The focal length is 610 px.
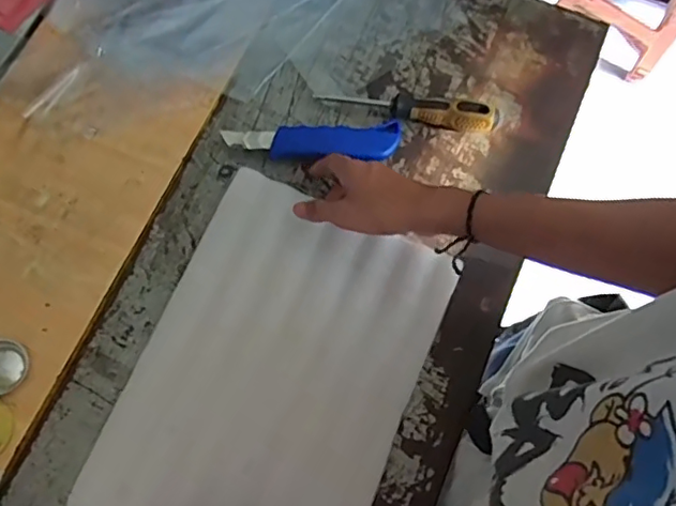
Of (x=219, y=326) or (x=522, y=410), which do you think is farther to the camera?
(x=219, y=326)

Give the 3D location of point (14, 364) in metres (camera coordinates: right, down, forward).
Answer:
(-0.291, 0.100, 0.536)

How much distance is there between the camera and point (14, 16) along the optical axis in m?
0.64

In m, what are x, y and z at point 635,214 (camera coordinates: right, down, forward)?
(0.202, -0.026, 0.426)

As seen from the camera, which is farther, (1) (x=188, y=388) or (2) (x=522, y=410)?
(1) (x=188, y=388)

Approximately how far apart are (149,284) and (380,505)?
291 millimetres

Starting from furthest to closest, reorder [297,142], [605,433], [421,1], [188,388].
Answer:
[421,1], [297,142], [188,388], [605,433]

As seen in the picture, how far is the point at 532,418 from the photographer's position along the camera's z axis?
14.24 inches

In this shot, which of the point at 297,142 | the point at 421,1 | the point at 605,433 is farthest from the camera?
the point at 421,1

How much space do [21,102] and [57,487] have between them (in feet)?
1.25

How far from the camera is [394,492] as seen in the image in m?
0.53

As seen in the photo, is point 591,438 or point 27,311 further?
point 27,311

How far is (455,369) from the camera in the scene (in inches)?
22.37

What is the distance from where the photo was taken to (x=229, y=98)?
2.081ft

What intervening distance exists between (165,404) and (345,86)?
367 millimetres

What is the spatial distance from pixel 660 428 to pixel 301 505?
342mm

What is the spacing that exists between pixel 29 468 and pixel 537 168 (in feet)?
1.83

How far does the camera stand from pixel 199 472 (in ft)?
1.72

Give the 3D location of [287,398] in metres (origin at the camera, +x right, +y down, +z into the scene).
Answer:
(-0.047, 0.135, 0.562)

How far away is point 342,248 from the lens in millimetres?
578

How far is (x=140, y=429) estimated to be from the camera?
522 millimetres

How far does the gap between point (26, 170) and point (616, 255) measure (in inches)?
20.96

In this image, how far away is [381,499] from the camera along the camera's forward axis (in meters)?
0.53
